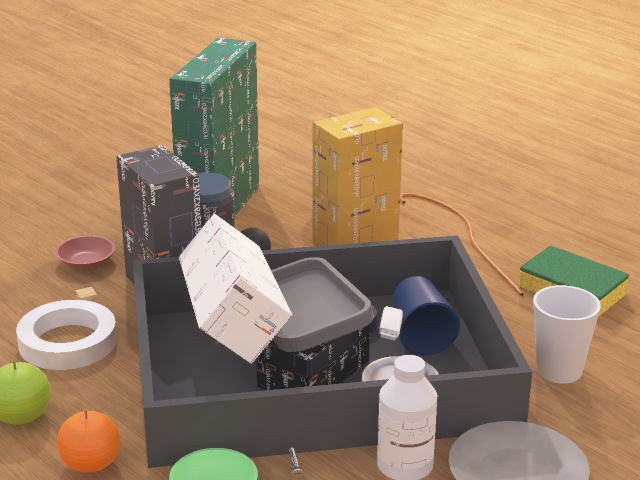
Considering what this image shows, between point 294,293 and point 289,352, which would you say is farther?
point 294,293

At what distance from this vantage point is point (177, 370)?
1441mm

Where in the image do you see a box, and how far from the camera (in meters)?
[356, 178], 1.622 meters

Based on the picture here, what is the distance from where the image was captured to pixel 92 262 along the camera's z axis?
5.326ft

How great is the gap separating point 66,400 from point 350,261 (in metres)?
0.38

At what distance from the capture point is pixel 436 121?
2074 mm

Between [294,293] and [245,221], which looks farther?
[245,221]

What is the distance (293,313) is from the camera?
4.674ft

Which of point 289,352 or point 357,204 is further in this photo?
point 357,204

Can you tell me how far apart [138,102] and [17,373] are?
0.89 m

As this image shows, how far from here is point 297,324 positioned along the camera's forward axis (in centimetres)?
139.9

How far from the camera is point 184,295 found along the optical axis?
5.051 feet

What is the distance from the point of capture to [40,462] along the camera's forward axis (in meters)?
1.30

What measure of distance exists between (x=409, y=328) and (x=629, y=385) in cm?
25.9

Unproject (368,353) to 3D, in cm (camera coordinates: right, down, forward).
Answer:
(5.5, 13.0, 145.3)

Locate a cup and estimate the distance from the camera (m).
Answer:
[563,335], 1.387 m

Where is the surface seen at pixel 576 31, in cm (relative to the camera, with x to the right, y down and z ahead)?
(49.7, -40.4, 246.2)

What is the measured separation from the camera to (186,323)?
60.16 inches

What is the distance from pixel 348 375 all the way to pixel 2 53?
120.9cm
